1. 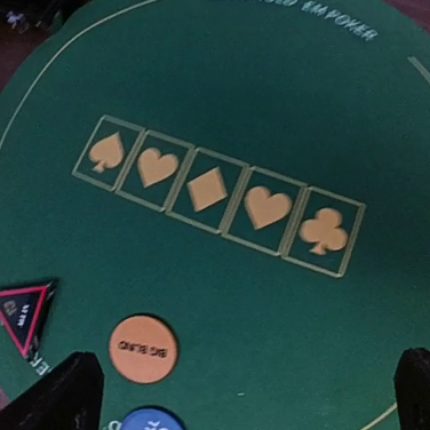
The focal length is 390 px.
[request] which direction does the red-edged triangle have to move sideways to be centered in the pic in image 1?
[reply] Right.
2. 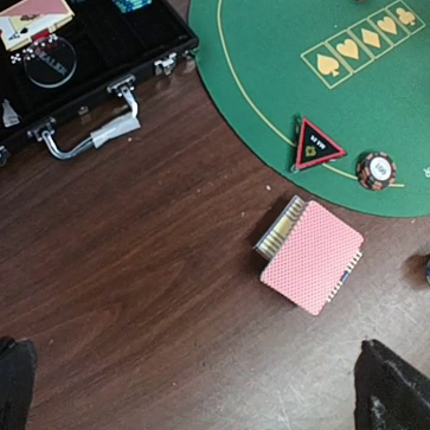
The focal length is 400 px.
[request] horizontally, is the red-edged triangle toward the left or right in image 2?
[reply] Right.
